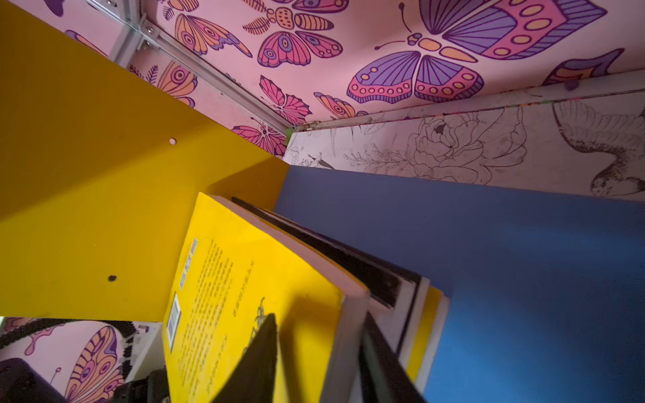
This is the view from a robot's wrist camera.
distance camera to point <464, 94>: 31.9 centimeters
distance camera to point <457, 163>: 29.0 centimeters
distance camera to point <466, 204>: 13.0 centimeters
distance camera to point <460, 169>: 28.5 centimeters
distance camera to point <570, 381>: 8.6 centimeters
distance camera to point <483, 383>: 10.2 centimeters
